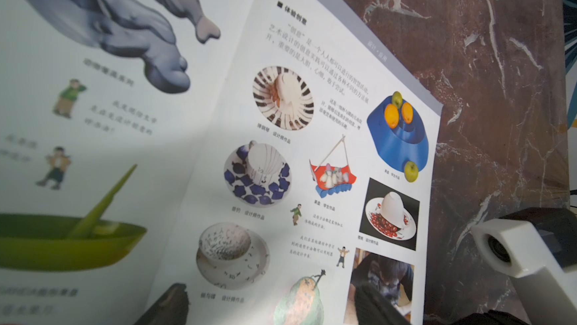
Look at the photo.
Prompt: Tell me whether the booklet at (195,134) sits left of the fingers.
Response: Yes.

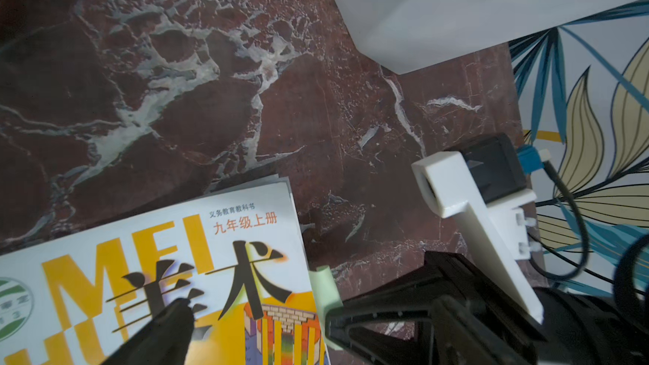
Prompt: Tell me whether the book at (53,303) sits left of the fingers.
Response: Yes.

